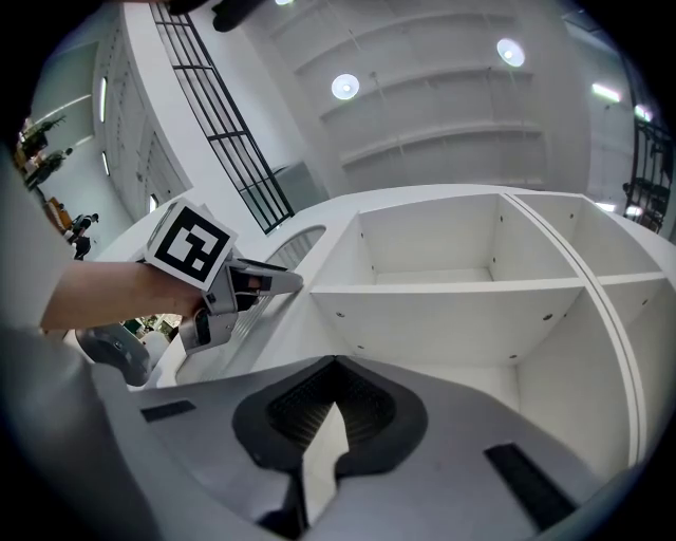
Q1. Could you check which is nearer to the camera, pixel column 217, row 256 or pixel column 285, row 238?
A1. pixel column 217, row 256

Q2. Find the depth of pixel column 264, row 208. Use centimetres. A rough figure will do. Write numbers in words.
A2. two hundred twenty-one centimetres

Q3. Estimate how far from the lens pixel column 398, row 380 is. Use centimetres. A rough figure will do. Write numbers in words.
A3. seven centimetres

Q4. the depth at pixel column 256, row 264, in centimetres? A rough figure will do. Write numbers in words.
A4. twenty-three centimetres

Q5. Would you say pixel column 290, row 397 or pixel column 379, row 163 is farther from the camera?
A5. pixel column 379, row 163

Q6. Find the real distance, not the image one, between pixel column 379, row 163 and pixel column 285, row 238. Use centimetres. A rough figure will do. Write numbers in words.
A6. three hundred twenty-nine centimetres

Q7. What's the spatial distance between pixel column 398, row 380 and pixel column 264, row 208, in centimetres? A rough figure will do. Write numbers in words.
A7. two hundred sixty-five centimetres

